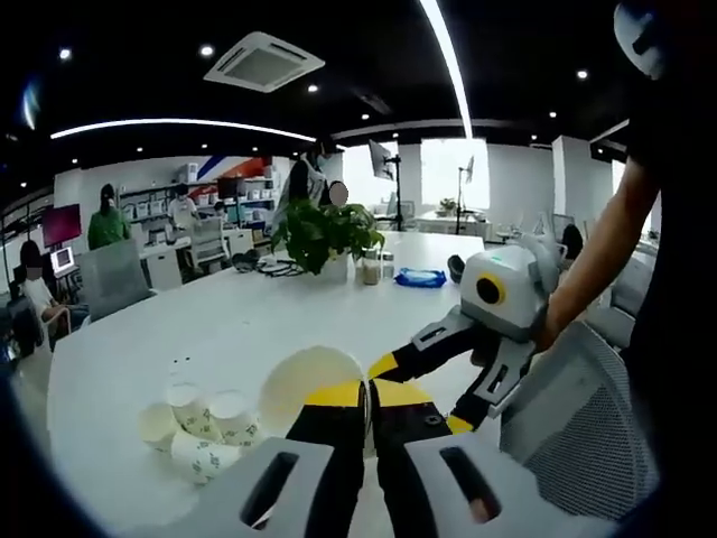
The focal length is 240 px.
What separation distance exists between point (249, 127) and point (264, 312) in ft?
13.957

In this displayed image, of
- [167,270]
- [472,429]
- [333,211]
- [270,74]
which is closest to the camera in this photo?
[472,429]

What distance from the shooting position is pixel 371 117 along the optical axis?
464.7cm

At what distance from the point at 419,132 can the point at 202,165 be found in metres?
5.371

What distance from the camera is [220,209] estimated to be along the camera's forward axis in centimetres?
383.6

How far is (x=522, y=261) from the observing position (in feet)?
0.489

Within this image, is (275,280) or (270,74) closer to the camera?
(275,280)

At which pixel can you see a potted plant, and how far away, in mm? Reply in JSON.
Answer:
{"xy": [324, 232], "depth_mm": 734}

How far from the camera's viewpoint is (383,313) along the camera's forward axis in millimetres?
622

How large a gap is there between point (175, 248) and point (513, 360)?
301.8 centimetres

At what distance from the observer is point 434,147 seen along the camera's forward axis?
16.947 feet

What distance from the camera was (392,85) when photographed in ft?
9.996

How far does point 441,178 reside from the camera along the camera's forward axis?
17.198ft

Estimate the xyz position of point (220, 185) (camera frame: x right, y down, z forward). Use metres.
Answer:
(-2.389, -1.369, 3.235)

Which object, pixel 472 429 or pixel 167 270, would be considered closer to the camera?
pixel 472 429

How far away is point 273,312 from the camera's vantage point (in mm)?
636

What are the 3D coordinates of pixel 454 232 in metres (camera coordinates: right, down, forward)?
(1.369, -0.539, 3.396)

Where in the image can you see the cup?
(307,381)

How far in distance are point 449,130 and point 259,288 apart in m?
5.716
